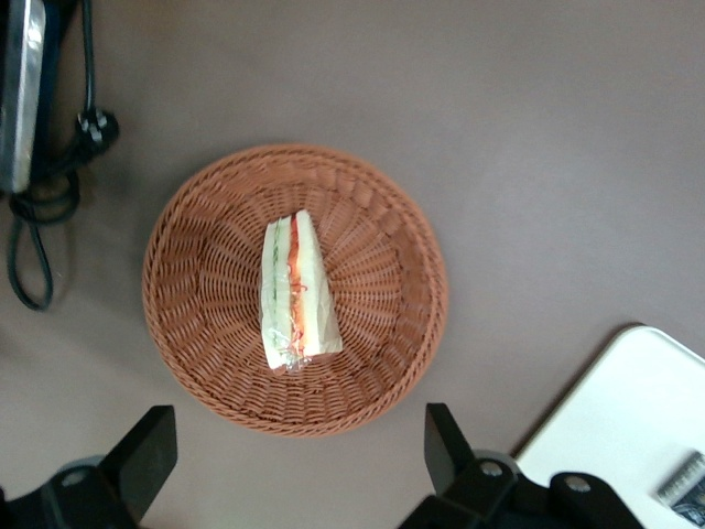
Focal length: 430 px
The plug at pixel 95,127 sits 0.40 meters from the camera.
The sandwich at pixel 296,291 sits 0.37 meters from the camera.
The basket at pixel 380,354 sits 0.46 meters from the camera.
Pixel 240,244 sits 0.44 meters from the camera.
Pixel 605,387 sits 0.48 meters from the camera.
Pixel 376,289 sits 0.44 meters from the camera.
